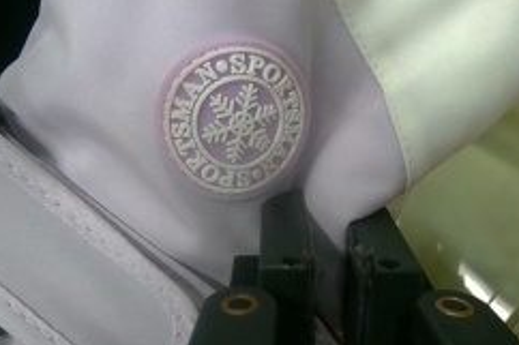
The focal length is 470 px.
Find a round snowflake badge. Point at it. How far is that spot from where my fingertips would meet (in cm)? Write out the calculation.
Where the fingertips would meet: pixel (310, 239), depth ≈ 11.2 cm
Round snowflake badge: pixel (234, 99), depth ≈ 8.0 cm
Forward = object depth − fingertip depth = 8.0 − 11.2 = -3.2 cm
Right of the fingertips ≈ -1.6 cm
Down from the fingertips ≈ -2.6 cm
Total distance = √(forward² + right² + down²) = √((-3.2)² + (-1.6)² + (-2.6)²) = 4.4 cm
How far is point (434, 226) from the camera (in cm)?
23.7
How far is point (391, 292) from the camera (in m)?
0.077
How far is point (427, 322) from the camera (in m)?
0.068
